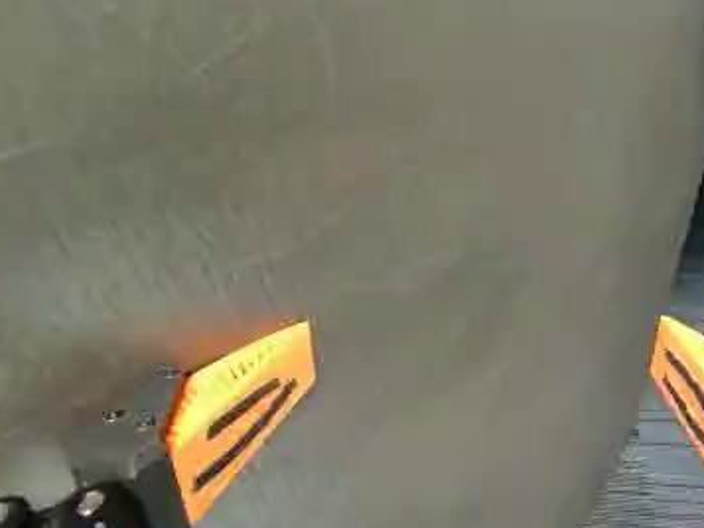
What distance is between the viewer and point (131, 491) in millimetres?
123

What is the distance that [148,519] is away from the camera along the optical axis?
0.12 metres

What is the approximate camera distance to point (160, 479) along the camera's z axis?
129 millimetres

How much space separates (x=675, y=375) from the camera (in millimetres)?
146

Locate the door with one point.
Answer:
(314, 127)

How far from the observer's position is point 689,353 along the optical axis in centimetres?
13.3

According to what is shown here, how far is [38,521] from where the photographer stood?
4.96 inches

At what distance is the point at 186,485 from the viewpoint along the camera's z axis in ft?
0.45
